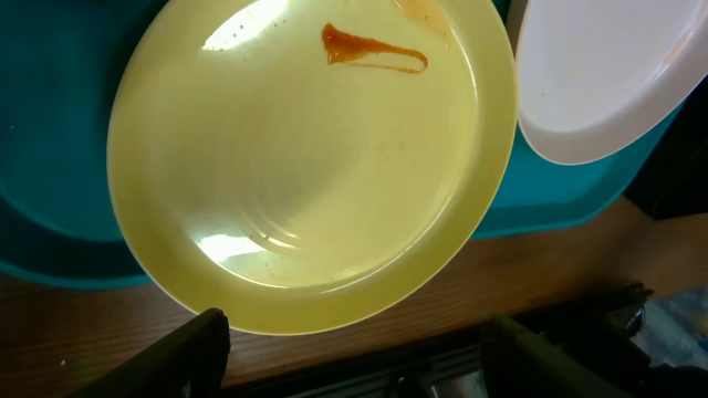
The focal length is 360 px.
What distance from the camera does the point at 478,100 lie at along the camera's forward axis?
0.620 feet

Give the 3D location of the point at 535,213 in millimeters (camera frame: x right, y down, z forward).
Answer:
(142, 11, 282)

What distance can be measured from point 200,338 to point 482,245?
0.829 feet

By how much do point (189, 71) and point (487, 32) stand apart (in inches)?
5.05

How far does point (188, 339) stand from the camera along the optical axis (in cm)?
7.4

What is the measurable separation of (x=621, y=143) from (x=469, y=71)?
14.7 cm

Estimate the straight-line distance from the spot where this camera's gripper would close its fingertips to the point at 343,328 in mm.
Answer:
197

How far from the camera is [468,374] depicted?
37.1 cm

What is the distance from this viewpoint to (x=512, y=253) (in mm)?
318

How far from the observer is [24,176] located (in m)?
0.136

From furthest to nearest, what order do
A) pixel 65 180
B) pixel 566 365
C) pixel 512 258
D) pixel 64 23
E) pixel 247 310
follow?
pixel 512 258
pixel 247 310
pixel 65 180
pixel 64 23
pixel 566 365

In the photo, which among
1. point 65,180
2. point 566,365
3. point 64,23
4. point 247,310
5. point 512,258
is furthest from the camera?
point 512,258

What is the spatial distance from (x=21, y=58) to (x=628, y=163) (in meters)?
0.374

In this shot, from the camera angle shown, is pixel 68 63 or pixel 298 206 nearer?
pixel 68 63

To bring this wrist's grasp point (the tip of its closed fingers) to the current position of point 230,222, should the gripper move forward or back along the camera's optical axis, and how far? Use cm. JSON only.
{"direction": "forward", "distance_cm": 7.5}

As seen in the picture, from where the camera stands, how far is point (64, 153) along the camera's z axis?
137 millimetres

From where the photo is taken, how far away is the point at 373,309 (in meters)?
0.209

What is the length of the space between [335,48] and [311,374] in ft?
0.817

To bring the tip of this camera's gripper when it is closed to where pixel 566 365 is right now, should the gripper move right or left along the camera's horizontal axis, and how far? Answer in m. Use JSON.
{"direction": "right", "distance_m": 0.040}

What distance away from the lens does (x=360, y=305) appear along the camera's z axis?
20.9cm

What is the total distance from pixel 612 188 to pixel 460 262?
14.3 cm

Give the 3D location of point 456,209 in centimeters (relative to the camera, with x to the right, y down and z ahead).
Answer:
(6.0, 0.6, 21.5)

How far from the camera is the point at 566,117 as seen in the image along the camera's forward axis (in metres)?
0.237

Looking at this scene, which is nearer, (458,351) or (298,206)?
(298,206)

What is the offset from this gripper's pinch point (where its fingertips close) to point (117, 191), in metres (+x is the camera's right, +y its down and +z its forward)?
(-0.083, -0.037, 0.030)

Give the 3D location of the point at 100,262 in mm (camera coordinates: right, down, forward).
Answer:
(-114, 28, 159)
